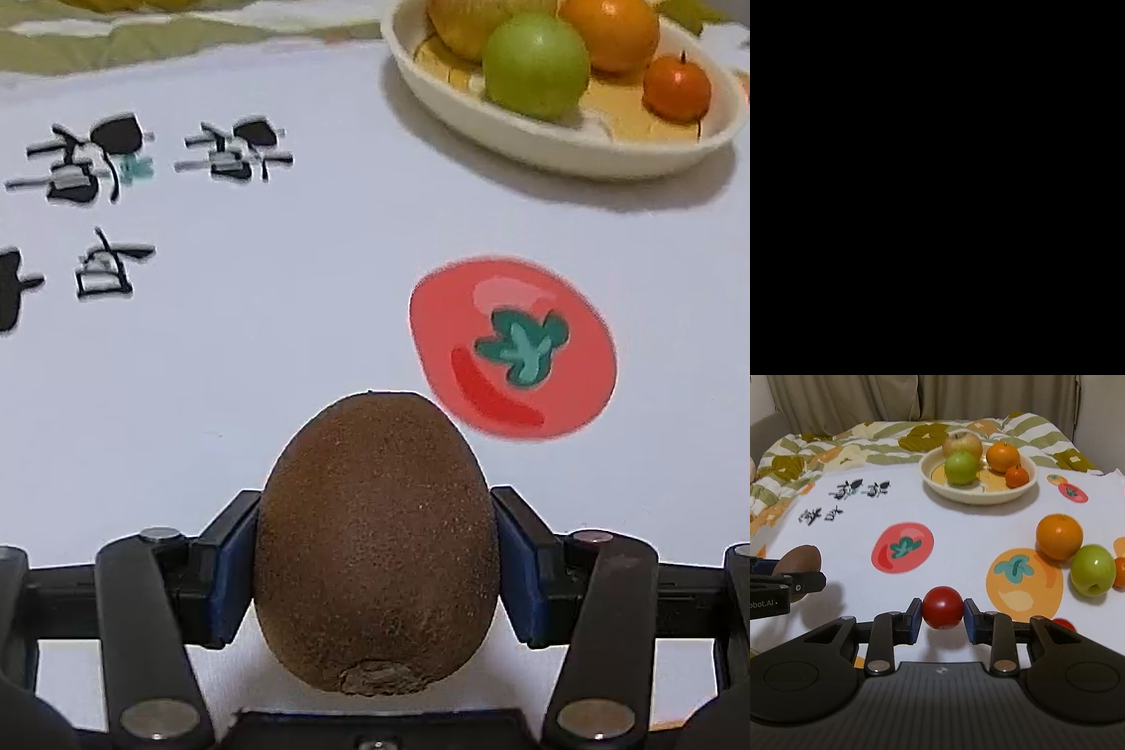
Give me the depth of pixel <126, 559>. [inches] Number only. 4.0
Can you tell how far the kiwi at <378, 542> is from the camera, in inches? Number only. 4.9
What's the distance from my viewpoint to pixel <609, 33>, in inches? Number only. 14.3
Quick one: depth of pixel <707, 185>, in inches? Number only. 13.5
